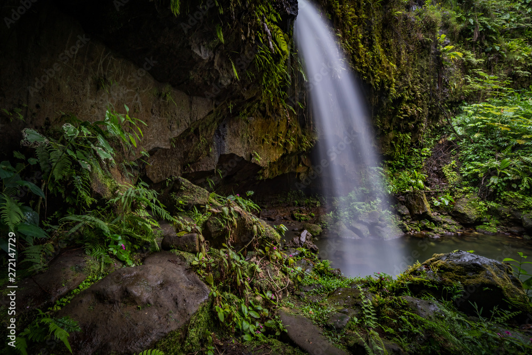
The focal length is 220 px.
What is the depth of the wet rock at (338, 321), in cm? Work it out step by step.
Edges: (330, 316), (346, 325)
Real size: about 19.5 cm
Size in pixels = sqrt((346 - 330)^2 + (325 - 316)^2) = 18 px
Distance = focal length * real size / size in pixels = 220 * 19.5 / 18 = 238.3 cm
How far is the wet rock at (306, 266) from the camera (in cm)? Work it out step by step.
Edges: (296, 261), (311, 270)
Real size: about 33.6 cm
Size in pixels = sqrt((311 - 296)^2 + (270 - 261)^2) = 17 px
Distance = focal length * real size / size in pixels = 220 * 33.6 / 17 = 434.8 cm
